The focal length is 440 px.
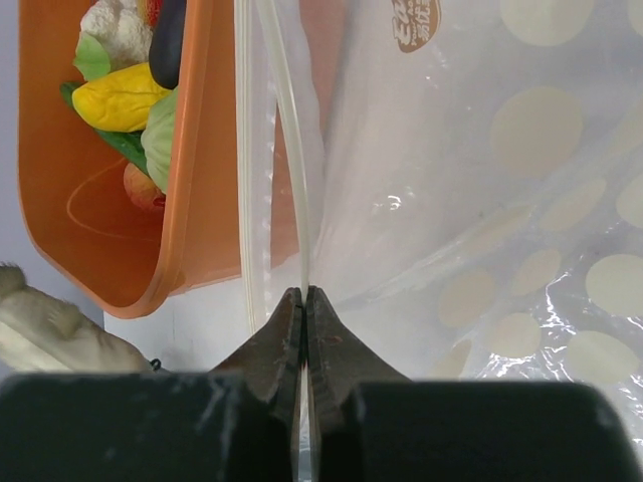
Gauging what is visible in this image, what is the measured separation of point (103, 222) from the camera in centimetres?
44.8

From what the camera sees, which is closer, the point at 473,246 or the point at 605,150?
the point at 605,150

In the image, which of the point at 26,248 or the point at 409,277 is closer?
the point at 409,277

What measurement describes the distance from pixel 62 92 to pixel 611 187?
456 mm

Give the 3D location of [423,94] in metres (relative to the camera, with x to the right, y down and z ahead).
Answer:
(0.068, -0.099, 0.295)

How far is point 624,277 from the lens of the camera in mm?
238

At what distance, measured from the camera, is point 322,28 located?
318mm

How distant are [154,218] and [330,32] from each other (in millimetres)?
274

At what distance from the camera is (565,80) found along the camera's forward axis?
24.1cm

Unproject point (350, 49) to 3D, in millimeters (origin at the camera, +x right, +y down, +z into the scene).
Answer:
(20, -143, 322)

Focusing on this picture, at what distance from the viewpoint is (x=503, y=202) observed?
0.919 ft

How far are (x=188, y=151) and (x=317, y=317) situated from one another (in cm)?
16.9

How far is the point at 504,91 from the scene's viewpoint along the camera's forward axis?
261 millimetres

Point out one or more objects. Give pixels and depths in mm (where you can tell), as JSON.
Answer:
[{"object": "clear dotted plastic bag", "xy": [525, 231]}, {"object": "orange tub", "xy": [74, 231], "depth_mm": 426}]

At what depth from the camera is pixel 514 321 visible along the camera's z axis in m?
0.276

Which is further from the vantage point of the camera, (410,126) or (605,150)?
(410,126)

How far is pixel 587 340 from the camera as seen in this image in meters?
0.251

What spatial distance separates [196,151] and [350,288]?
15.4 cm
